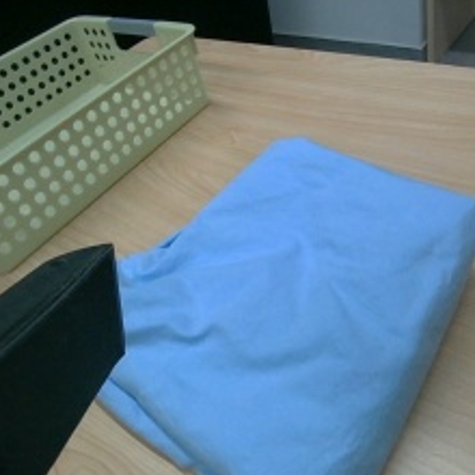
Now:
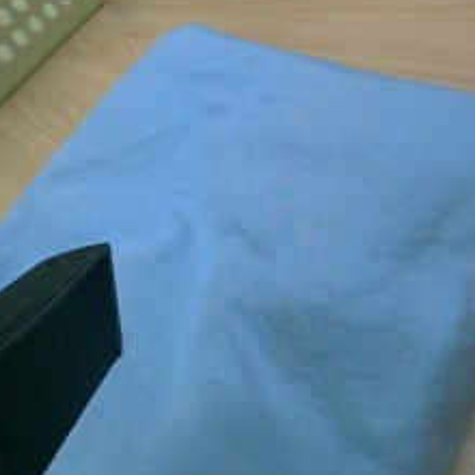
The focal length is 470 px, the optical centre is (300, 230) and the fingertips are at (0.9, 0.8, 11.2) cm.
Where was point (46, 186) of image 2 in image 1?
[209, 216]
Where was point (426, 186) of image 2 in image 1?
[427, 230]
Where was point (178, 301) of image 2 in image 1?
[297, 278]
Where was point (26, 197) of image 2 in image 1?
[197, 221]
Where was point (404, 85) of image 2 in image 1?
[419, 184]
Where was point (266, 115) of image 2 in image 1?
[347, 191]
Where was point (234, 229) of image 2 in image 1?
[327, 246]
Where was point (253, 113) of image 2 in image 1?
[339, 189]
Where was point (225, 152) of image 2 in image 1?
[323, 207]
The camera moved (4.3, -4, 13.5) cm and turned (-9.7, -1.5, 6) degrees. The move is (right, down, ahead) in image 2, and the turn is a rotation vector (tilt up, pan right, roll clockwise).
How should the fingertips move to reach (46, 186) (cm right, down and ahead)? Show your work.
In image 1: (209, 216)
Lens distortion: small
With the camera's turn undone = (209, 216) rotated by (9.7, 1.5, -6) degrees = (215, 145)
Disparity in x = 215 - 46 = 169 px
Pixels from centre = 215 - 300 = -85 px
Depth = (focal length * move right - pixels from centre * move ahead) / disparity = (470 * 4.3 - (-85) * 13.5) / 169 = (2021 - (-1147.5)) / 169 = 3168.5 / 169 = 18.7 cm
Right of the camera = (x - centre x) * depth / focal length = (46 - 300) * 18.7 / 470 = -10.1 cm
Down from the camera = (y - centre y) * depth / focal length = (186 - 230) * 18.7 / 470 = -1.8 cm
From the fingertips = (right, down, depth) - fingertips = (-10.1, -1.8, 18.7) - (0.9, 0.8, 11.2) = (-11.0, -2.6, 7.5) cm
Between the fingers? no
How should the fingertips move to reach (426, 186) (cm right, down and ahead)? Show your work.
In image 1: (427, 230)
Lens distortion: small
With the camera's turn undone = (427, 230) rotated by (9.7, 1.5, -6) degrees = (438, 135)
Disparity in y = 135 - 186 = -51 px
Pixels from centre = 135 - 230 = -95 px
Depth = (focal length * move down - pixels from centre * move ahead) / disparity = (470 * (-4) - (-95) * 13.5) / (-51) = (-1880 - (-1282.5)) / (-51) = -597.5 / (-51) = 11.7 cm
Right of the camera = (x - centre x) * depth / focal length = (426 - 300) * 11.7 / 470 = 3.1 cm
Down from the camera = (y - centre y) * depth / focal length = (186 - 230) * 11.7 / 470 = -1.1 cm
From the fingertips = (right, down, depth) - fingertips = (3.1, -1.1, 11.7) - (0.9, 0.8, 11.2) = (2.2, -1.9, 0.5) cm
Between the fingers? maybe
